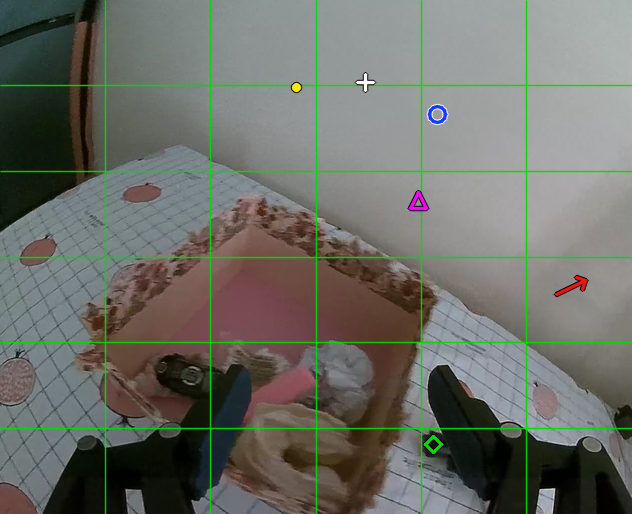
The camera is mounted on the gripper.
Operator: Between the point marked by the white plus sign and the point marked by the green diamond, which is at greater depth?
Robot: point marked by the white plus sign
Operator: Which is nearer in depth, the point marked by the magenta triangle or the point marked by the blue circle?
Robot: point marked by the blue circle
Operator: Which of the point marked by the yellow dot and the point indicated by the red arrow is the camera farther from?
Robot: point marked by the yellow dot
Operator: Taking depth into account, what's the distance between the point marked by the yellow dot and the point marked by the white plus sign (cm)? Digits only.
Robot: 14.0
